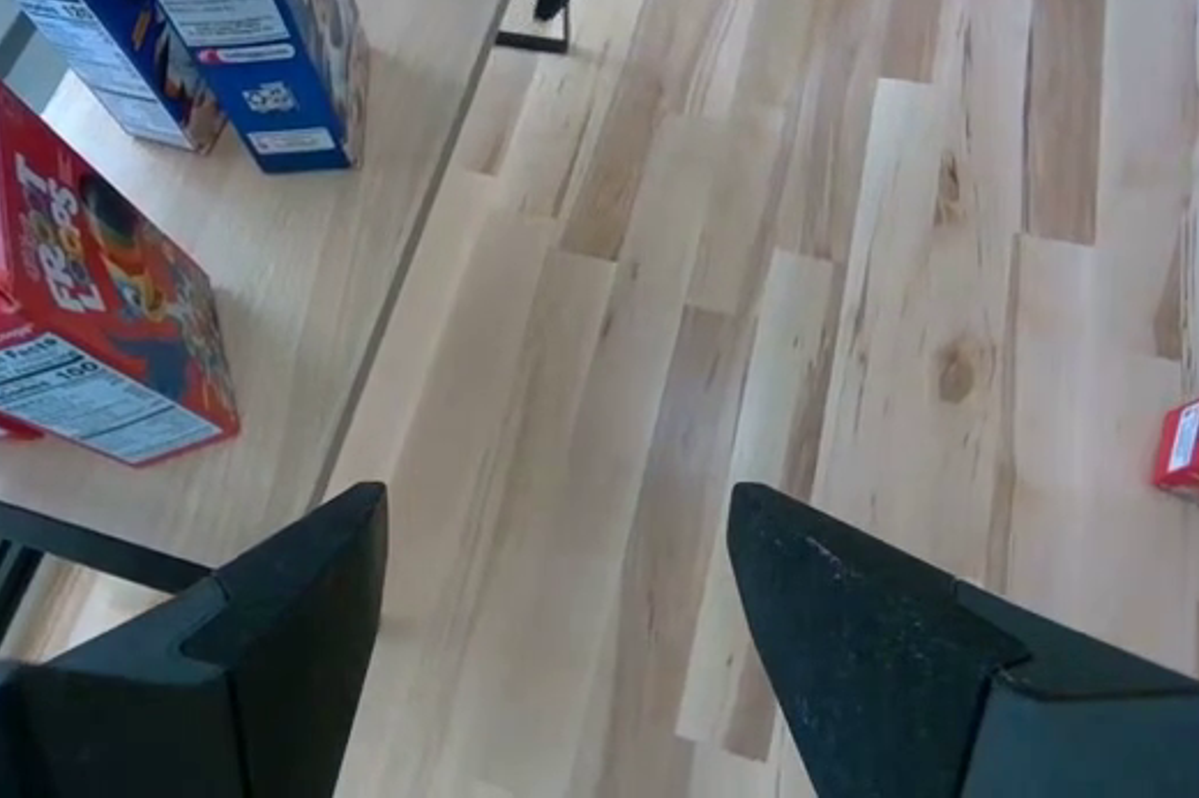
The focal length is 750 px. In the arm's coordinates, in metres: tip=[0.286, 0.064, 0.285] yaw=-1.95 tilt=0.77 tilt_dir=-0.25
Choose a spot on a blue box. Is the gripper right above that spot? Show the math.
Blue box: at (268, 26)
Spot straight below the gripper: (595, 658)
Gap right in the picture ≈ -0.095 m
Gap up in the picture ≈ 0.182 m
Picture right, in the arm's axes = (cos(yaw), sin(yaw)) = (cos(-1.95), sin(-1.95)) = (-0.370, -0.929)
Picture up, in the arm's axes = (-sin(yaw), cos(yaw)) = (0.929, -0.370)
Move = gap right × picture right + gap up × picture up = -0.095 × (-0.370, -0.929) + 0.182 × (0.929, -0.370) = (0.204, 0.021) m
New position = tip + move = (0.286, 0.064) + (0.204, 0.021) = (0.490, 0.085) m
Length of the move = √(0.204² + 0.021²) = 0.205 m
Lined up (within 0.02 m)? 0.205 ≥ 0.02, so no
